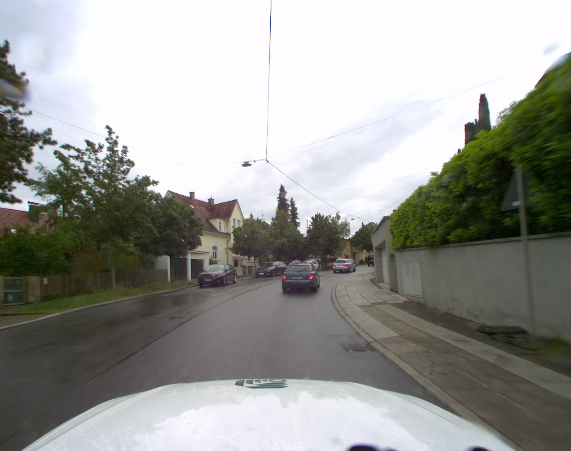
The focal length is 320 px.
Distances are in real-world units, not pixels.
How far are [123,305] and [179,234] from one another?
8226mm

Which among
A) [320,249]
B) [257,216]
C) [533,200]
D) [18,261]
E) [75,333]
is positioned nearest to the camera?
[533,200]

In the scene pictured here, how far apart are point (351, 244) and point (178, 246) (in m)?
57.5

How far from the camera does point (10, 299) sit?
12.5m

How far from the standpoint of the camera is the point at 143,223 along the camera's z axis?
16.0 metres

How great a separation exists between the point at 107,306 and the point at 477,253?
39.0ft

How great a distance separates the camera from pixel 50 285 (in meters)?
14.6

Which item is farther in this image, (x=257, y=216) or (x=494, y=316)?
(x=257, y=216)

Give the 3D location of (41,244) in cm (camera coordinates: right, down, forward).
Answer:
(-1183, 86, 1422)

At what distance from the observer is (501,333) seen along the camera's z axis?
18.0 feet

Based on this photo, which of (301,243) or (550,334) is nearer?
(550,334)

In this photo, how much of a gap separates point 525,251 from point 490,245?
1135 millimetres

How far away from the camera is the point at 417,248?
10.1 m

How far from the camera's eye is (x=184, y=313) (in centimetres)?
927

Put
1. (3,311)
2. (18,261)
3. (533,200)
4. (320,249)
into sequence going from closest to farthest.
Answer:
(533,200), (3,311), (18,261), (320,249)

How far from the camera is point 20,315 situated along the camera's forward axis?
9678mm

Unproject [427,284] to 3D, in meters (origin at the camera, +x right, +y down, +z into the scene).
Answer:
(4.00, 1.71, 9.38)

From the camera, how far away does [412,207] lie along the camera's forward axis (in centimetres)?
980

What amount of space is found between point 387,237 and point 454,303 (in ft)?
22.2

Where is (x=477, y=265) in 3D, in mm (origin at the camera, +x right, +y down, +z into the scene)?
(3911, 852, 6923)

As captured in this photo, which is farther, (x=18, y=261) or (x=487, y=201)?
(x=18, y=261)

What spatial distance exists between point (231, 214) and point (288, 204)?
561 inches

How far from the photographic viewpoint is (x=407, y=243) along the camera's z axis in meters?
10.6
